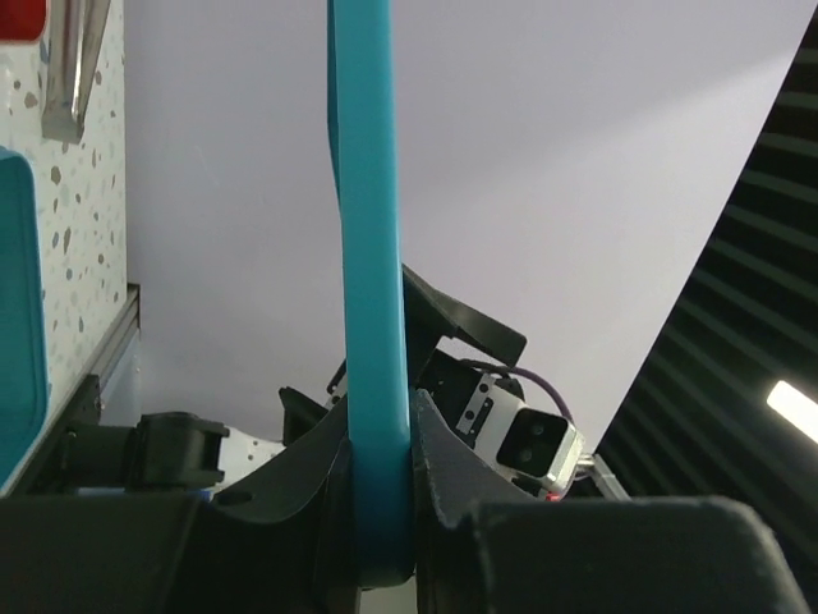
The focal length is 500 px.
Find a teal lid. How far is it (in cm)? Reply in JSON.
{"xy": [371, 256], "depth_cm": 10.3}
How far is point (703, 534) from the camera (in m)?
0.031
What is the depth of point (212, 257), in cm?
73.8
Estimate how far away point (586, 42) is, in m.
0.684
